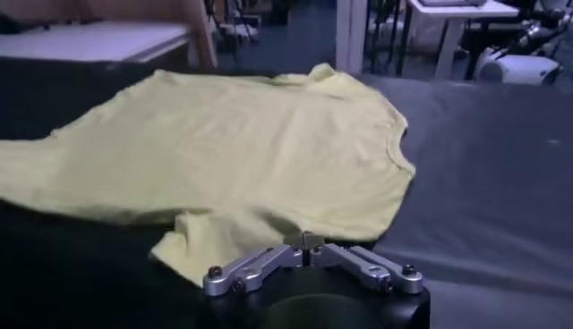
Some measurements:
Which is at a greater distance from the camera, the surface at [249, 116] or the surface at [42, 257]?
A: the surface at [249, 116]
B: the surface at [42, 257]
A

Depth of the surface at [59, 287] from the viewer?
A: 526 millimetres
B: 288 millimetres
B

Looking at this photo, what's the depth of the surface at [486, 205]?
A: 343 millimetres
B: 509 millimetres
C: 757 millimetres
A

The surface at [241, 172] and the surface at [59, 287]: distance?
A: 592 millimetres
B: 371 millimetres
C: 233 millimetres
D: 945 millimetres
C

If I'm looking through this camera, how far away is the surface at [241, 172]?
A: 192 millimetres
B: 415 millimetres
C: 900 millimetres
B

